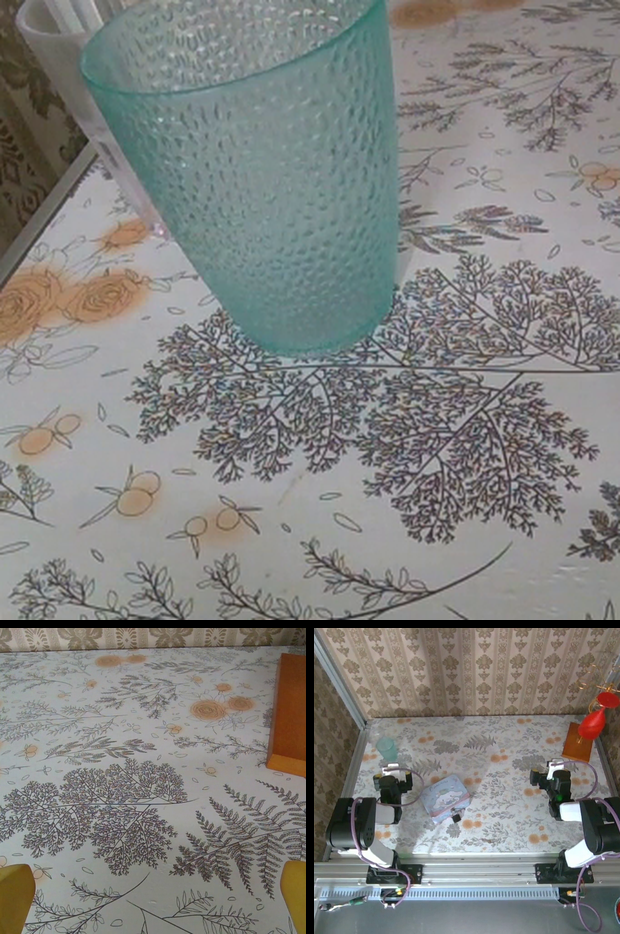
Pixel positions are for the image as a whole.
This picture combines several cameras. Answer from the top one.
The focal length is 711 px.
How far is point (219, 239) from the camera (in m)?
0.184
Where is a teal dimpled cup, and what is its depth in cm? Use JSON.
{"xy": [254, 136], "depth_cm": 15.7}
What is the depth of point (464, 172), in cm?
27.9
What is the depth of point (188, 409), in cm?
22.3
